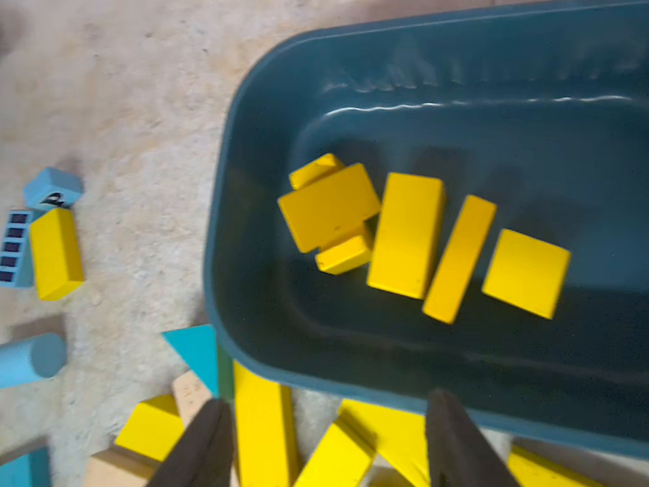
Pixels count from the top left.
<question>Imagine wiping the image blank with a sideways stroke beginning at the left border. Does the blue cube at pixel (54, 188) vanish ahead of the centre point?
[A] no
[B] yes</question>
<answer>[B] yes</answer>
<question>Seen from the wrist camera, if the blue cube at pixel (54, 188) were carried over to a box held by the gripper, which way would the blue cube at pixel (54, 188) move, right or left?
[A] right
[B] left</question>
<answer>[A] right</answer>
